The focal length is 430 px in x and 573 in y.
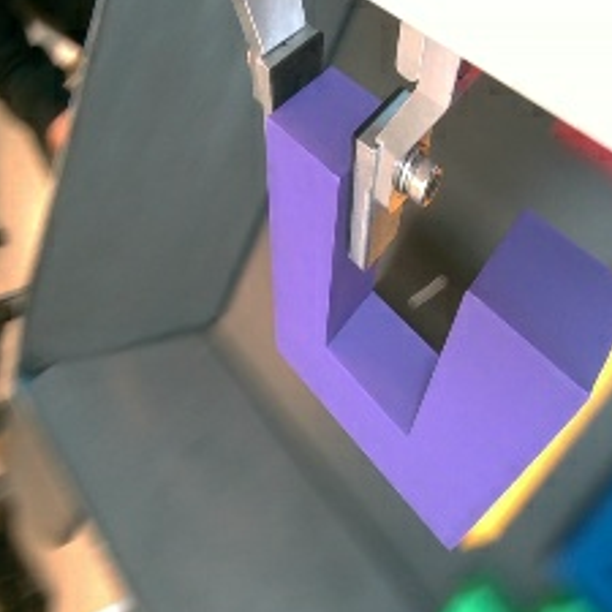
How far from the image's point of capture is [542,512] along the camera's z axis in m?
0.374

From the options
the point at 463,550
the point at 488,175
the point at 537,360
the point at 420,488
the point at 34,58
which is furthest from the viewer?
the point at 34,58

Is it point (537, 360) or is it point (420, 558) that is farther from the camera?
point (420, 558)

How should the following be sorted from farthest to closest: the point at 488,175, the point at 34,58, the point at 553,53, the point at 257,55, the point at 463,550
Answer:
the point at 34,58 > the point at 463,550 > the point at 488,175 > the point at 257,55 > the point at 553,53

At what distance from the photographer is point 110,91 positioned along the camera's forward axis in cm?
41.6

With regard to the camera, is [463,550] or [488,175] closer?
[488,175]

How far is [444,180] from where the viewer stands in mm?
393

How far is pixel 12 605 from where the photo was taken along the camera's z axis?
2694 millimetres

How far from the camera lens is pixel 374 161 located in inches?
4.27

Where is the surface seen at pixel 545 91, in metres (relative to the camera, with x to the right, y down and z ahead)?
(0.037, -0.025, 0.064)

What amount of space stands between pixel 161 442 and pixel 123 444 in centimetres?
4.3

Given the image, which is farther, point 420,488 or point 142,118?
point 142,118

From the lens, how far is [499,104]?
1.201 feet

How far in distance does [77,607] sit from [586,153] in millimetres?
2988

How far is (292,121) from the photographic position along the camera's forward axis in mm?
127

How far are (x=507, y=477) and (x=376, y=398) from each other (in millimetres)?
51

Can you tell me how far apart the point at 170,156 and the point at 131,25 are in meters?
0.098

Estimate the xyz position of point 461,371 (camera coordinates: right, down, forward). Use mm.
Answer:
(42, 13, 115)

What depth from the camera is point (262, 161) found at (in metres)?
0.465

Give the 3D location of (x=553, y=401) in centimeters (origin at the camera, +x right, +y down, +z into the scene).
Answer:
(5.7, 1.6, 9.7)

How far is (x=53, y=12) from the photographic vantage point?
694 mm

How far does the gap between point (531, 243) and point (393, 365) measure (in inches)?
2.72

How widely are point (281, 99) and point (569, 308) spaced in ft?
0.302
